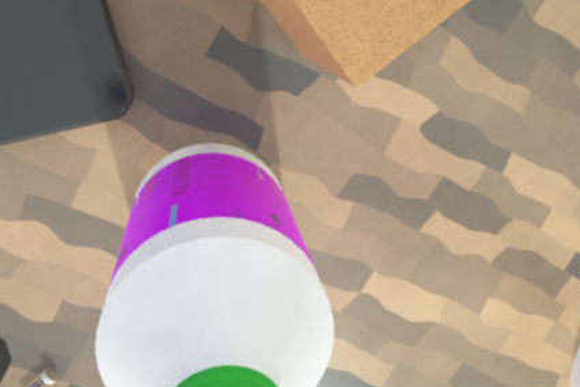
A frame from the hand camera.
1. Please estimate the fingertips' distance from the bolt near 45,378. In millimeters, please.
Around 204 millimeters, I'd say.
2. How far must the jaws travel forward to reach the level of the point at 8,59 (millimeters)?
It's 132 millimeters.
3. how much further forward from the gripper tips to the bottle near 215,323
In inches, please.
The bottle near 215,323 is 1.2 inches ahead.
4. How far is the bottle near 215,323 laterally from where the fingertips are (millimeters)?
Estimate: 23 millimeters left.
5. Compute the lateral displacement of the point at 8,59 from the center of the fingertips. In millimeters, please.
For the point at 8,59: 111 millimeters left.
